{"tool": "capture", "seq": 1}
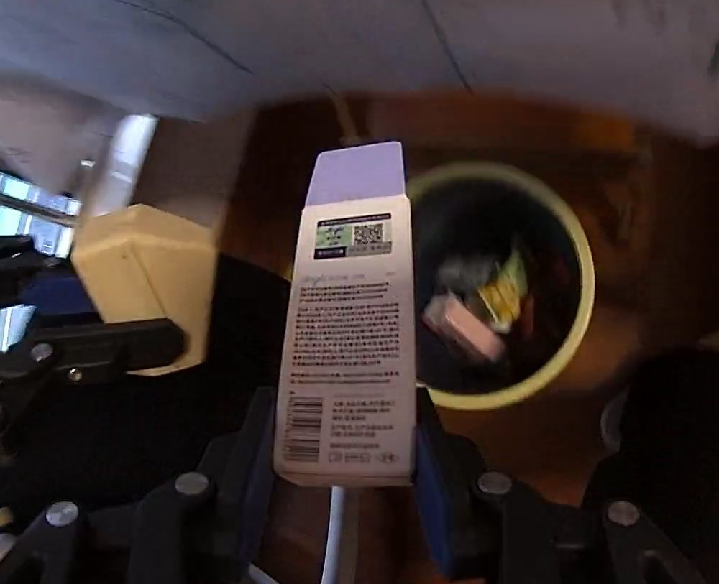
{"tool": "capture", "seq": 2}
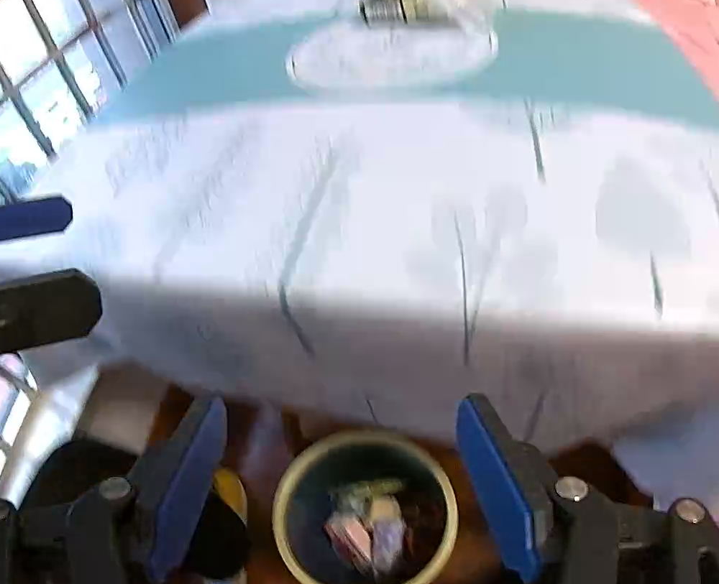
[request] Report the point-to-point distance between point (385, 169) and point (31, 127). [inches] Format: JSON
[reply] {"answer_in": 25.6}
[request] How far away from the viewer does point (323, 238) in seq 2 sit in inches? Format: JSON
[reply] {"answer_in": 8.9}
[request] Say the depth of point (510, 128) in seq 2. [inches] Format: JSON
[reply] {"answer_in": 10.1}
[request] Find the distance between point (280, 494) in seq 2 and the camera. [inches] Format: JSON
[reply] {"answer_in": 21.3}
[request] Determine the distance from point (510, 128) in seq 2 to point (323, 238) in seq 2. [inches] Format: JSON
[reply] {"answer_in": 5.6}
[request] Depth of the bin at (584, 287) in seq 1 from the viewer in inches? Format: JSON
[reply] {"answer_in": 14.0}
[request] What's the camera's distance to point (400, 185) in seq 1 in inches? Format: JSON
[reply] {"answer_in": 5.5}
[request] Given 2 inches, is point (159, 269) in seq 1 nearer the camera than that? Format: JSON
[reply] {"answer": false}
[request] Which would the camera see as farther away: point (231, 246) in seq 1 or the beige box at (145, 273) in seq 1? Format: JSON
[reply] {"answer": "point (231, 246) in seq 1"}
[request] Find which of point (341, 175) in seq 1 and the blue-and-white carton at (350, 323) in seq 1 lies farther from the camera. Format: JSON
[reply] {"answer": "point (341, 175) in seq 1"}
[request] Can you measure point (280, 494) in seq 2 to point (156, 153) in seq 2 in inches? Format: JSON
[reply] {"answer_in": 17.7}
